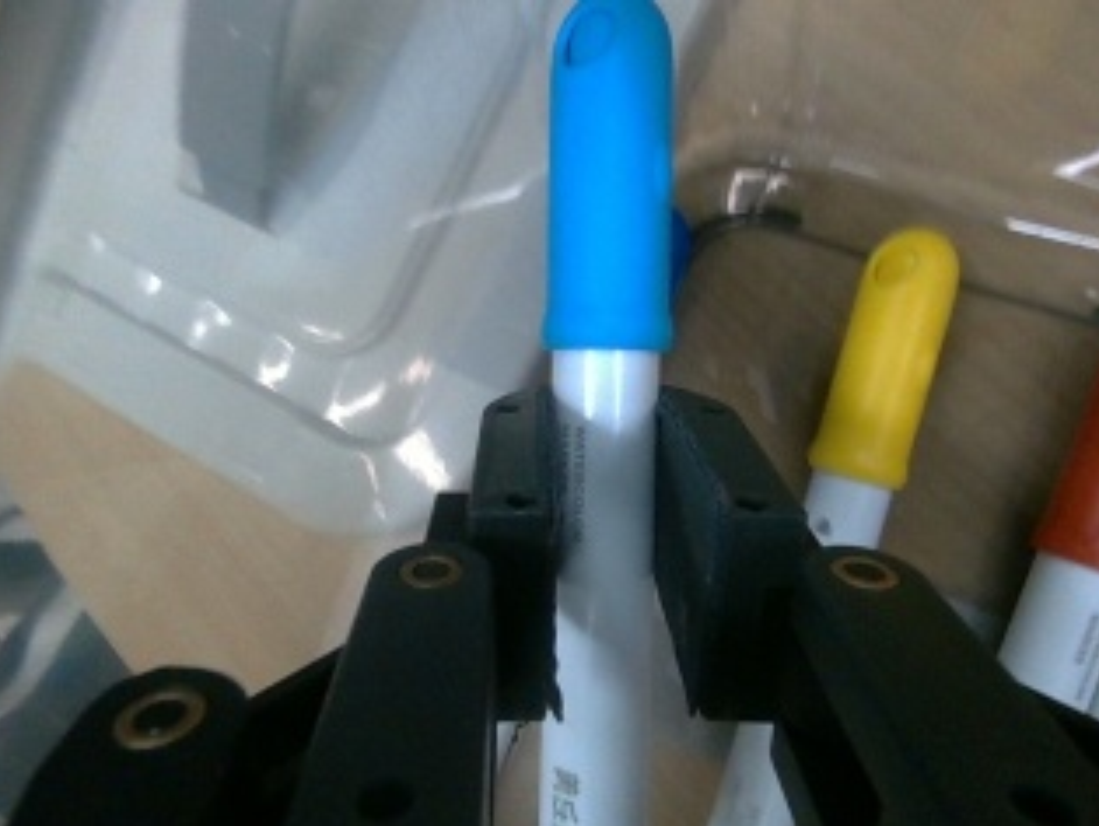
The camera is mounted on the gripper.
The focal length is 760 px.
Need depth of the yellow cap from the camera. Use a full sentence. The estimated depth of the yellow cap from the camera is 0.135 m.
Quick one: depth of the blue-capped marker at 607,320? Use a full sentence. The estimated depth of the blue-capped marker at 607,320 from the camera is 0.099 m.
